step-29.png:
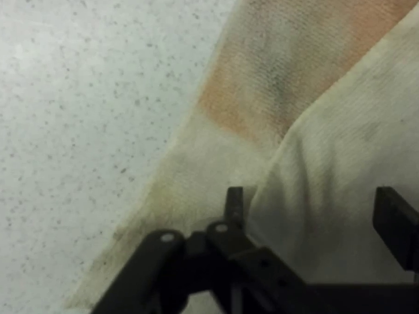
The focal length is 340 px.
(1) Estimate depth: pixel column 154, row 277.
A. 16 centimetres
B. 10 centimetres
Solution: B
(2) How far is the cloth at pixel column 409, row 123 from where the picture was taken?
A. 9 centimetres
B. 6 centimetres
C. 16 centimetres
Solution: C
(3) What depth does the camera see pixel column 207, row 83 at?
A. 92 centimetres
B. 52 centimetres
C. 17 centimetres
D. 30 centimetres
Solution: C
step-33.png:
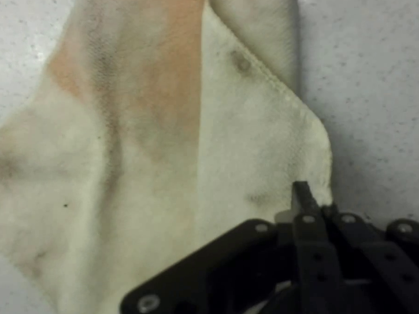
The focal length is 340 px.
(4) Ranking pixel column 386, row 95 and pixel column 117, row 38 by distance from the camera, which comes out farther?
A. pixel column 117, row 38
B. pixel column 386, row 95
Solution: A
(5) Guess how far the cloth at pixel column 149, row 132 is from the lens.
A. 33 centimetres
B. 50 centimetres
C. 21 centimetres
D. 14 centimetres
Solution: C
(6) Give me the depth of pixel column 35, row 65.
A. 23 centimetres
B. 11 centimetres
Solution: A
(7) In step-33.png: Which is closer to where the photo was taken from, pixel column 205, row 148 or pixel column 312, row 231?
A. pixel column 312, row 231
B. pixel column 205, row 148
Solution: A
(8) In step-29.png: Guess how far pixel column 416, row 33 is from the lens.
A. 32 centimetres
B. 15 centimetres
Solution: B
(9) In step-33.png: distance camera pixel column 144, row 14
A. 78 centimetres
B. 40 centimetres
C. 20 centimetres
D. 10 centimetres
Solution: C
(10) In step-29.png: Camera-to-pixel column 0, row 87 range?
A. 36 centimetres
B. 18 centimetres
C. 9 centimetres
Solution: B
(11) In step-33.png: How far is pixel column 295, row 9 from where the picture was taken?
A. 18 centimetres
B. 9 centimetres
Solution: A
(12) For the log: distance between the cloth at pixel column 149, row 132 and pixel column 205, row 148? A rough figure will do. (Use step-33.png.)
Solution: 4 centimetres.
